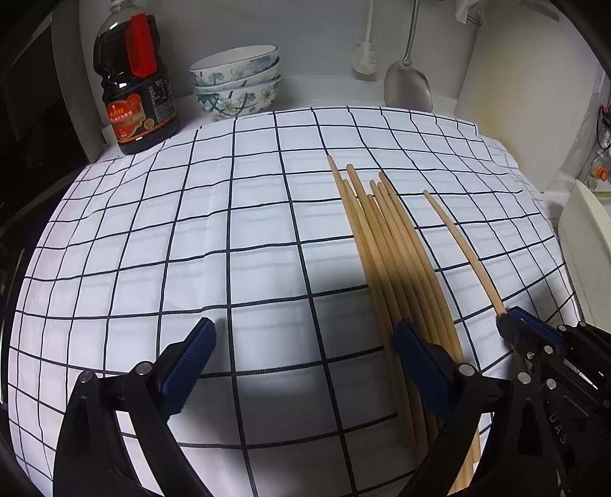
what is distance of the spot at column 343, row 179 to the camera 19.3 cm.
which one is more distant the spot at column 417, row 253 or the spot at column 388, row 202 The spot at column 388, row 202.
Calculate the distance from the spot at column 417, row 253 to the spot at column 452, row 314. 4.9 cm.
